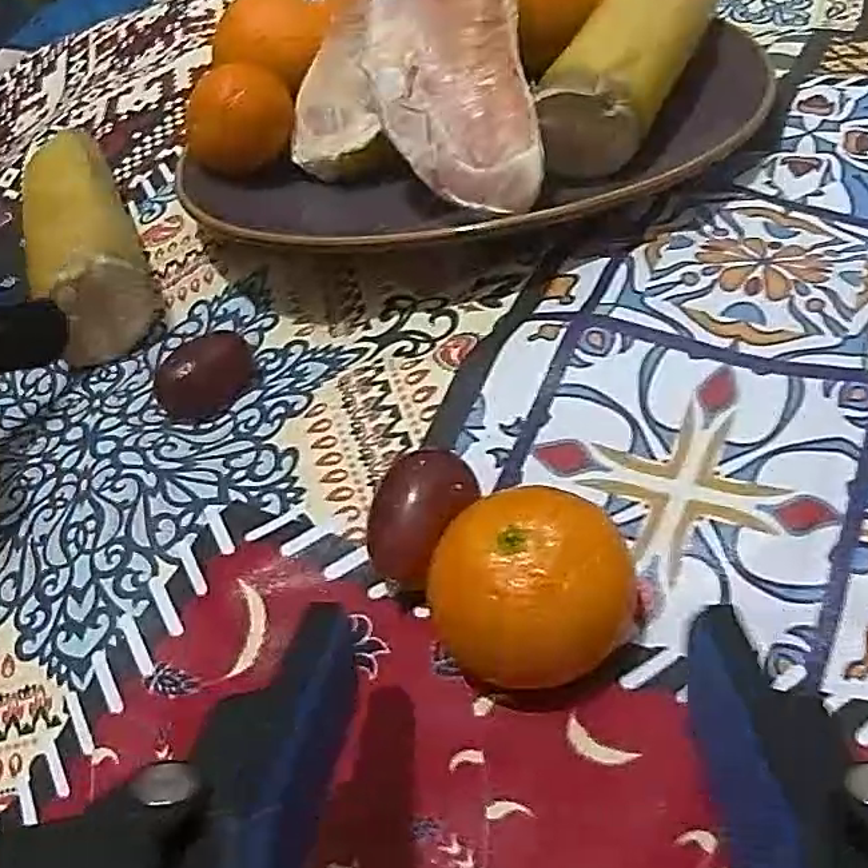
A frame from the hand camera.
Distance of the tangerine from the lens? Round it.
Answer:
0.12 metres
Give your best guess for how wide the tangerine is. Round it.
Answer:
0.03 metres
